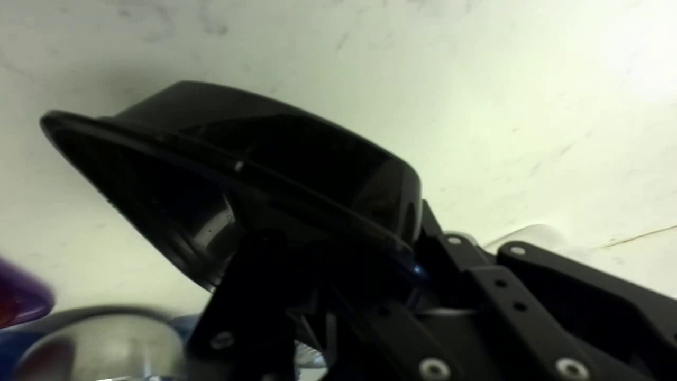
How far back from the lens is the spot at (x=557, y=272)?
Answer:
110 mm.
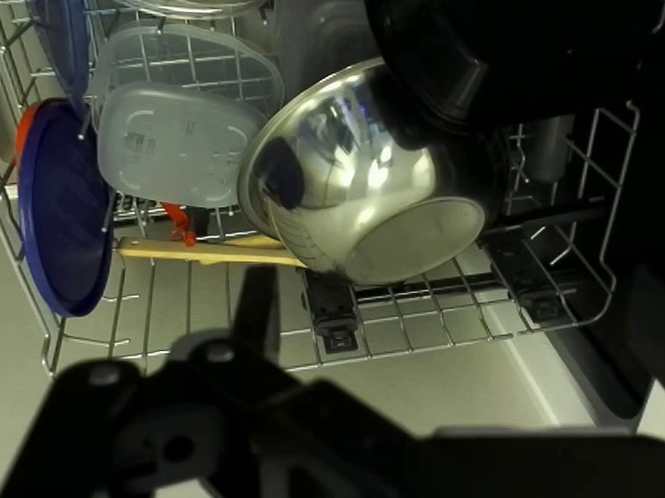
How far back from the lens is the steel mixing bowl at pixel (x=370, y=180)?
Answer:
539 mm.
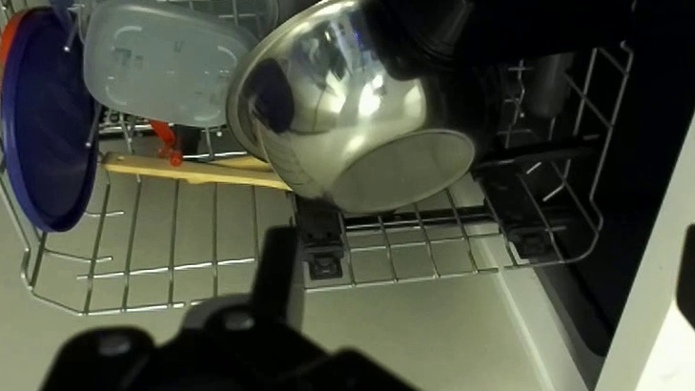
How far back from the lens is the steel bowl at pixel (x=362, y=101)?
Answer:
574 mm.
